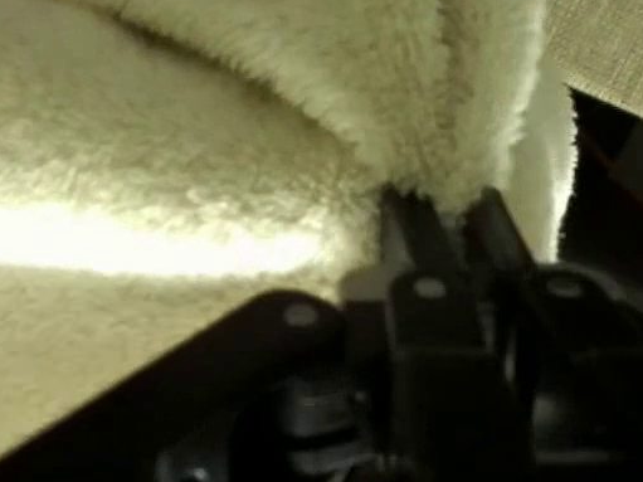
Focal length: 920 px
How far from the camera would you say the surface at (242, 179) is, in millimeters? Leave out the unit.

155

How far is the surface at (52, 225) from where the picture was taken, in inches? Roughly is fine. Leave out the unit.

6

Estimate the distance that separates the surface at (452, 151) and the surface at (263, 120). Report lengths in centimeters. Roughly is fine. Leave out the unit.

3

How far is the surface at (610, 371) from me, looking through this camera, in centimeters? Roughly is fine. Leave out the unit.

11

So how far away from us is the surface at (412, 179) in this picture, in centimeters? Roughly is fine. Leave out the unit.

16

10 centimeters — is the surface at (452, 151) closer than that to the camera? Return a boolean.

False

